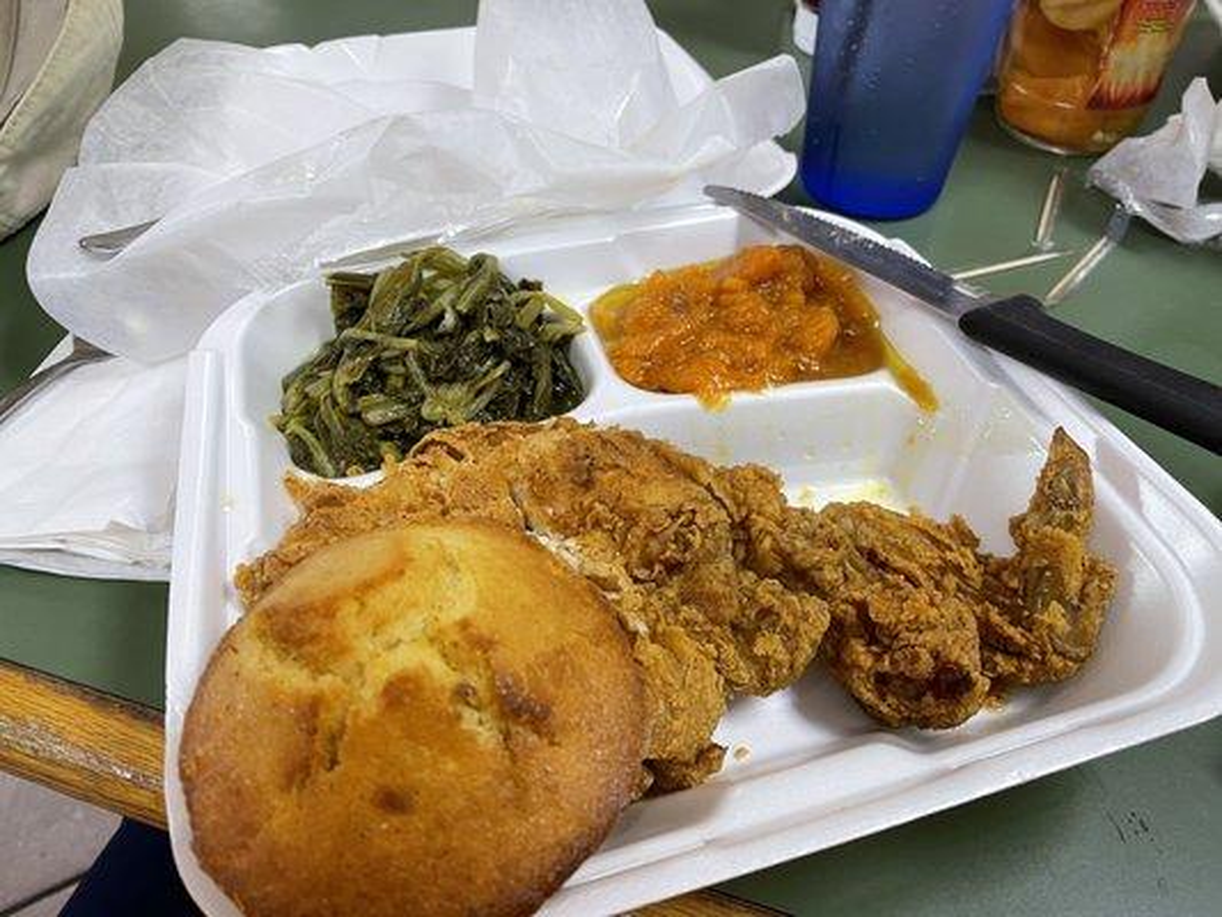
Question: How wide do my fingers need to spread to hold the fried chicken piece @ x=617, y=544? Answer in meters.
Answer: 0.076 m

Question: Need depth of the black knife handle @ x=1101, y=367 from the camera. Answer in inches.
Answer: 13.4 in

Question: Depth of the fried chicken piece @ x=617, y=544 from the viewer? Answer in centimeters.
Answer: 32.7 cm

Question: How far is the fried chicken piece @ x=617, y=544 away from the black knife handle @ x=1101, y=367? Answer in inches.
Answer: 4.8 in

